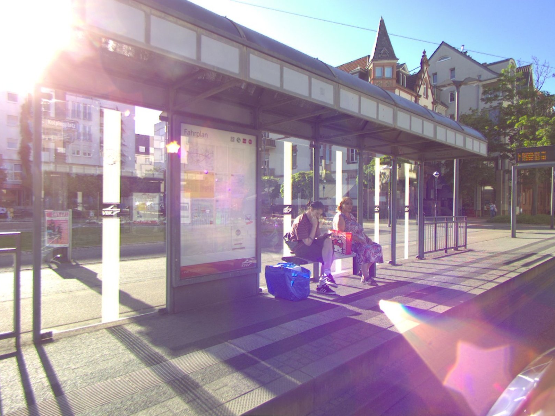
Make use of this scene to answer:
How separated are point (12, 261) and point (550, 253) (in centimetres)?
1288

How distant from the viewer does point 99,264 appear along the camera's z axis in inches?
311

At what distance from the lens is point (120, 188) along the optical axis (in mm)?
3445

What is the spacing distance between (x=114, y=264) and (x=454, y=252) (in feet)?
27.4

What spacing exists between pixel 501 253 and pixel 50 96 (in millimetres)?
9534

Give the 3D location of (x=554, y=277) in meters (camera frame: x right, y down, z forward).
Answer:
(5.39, 1.31, 7.16)

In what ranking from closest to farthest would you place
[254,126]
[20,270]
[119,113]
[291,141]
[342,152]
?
[119,113]
[254,126]
[291,141]
[342,152]
[20,270]

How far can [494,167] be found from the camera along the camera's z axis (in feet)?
125

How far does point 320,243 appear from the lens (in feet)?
15.5

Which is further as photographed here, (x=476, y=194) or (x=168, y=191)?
(x=476, y=194)

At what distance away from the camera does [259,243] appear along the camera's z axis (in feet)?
15.4

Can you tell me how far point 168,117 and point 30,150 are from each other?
48846 millimetres

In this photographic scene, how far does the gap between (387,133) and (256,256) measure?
14.0 feet

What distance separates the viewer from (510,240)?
12.3 m

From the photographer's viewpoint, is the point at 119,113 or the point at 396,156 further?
the point at 396,156

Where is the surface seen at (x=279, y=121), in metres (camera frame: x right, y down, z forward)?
(0.02, -1.07, 4.43)

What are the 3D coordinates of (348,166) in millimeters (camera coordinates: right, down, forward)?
(7737, -4357, 38528)

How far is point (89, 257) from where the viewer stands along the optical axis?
8.83 metres

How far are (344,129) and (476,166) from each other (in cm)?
3851

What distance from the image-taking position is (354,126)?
626 cm

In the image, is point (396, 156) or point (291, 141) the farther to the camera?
point (396, 156)

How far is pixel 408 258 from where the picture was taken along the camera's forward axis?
8078mm

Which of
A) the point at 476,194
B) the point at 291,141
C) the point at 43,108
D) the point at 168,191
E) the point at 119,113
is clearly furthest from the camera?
the point at 476,194
